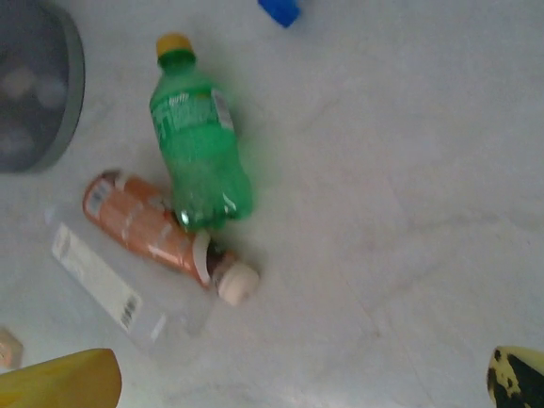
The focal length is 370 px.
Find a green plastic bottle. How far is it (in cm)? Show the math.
Location: (189, 107)
Edges: (158, 139), (231, 122)
Size in the image = √((231 − 158)² + (139 − 122)²) = 75 px
Physical size ≈ 5.7 cm
Distance = focal length × physical size / size in the image = 370 × 5.7 / 75 = 28.1 cm
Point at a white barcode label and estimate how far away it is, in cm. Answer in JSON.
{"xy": [220, 103], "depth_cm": 28.4}
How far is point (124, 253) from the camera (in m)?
0.32
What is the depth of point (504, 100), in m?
0.23
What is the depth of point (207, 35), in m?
0.33
